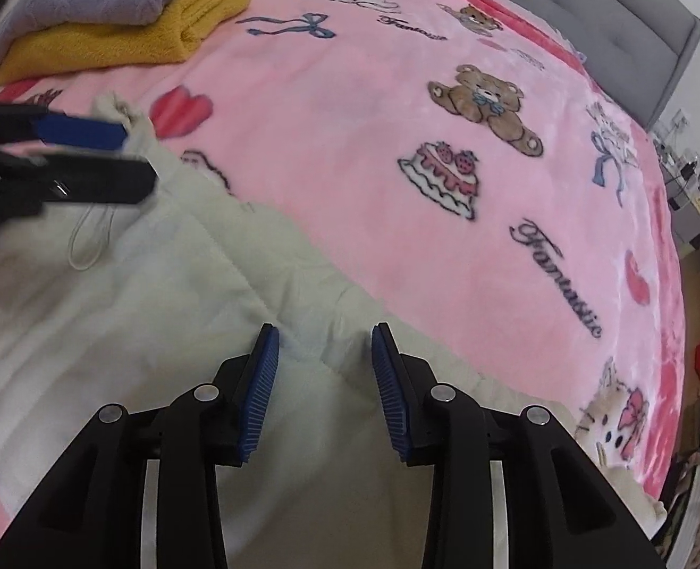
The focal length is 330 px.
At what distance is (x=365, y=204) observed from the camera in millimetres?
289

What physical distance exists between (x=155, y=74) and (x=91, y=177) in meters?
0.367

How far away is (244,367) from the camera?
3.98 inches

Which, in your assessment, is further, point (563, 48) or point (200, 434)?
point (563, 48)

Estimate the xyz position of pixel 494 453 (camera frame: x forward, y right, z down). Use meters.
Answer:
(0.069, 0.037, 0.044)

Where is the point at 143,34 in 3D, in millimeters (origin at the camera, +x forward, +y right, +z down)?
(270, -270, -325)

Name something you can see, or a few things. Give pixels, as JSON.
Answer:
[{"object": "trousers", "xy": [125, 321]}]

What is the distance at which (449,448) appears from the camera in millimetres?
67

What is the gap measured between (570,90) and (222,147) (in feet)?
2.607

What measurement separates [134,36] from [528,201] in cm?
55.5

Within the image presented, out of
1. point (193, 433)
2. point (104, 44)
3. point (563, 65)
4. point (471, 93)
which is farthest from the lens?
point (563, 65)

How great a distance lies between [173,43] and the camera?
0.293 meters

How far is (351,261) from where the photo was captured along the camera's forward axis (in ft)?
0.869

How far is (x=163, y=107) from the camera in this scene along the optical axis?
0.282 meters

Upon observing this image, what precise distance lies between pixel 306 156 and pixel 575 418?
14.55 inches

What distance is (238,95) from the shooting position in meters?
0.313

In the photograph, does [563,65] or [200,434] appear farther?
[563,65]

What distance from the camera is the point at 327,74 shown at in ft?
1.188
